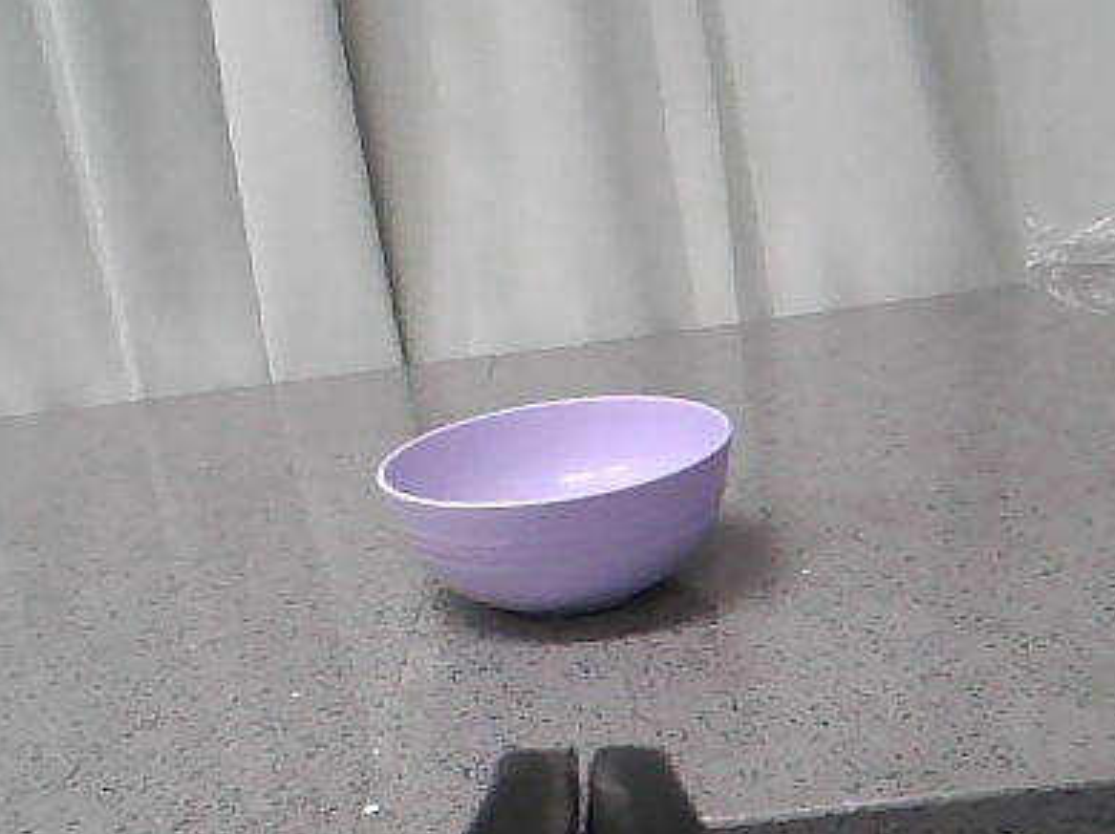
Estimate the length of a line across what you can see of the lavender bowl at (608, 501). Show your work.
Actual size: about 11.4 cm
Edges: (402, 525), (724, 488)
Apparent size = sqrt((724 - 402)^2 + (525 - 488)^2) = 324 px
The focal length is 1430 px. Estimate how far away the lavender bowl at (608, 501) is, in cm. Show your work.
Distance from the camera = focal length * actual size / apparent size = 1430 * 11.4 / 324 = 50.3 cm
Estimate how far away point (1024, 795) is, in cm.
37.7
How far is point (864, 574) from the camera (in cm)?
52.4
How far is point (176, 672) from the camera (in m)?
0.526
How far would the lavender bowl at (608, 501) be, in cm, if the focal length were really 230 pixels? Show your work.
Distance from the camera = focal length * actual size / apparent size = 230 * 11.4 / 324 = 8.1 cm
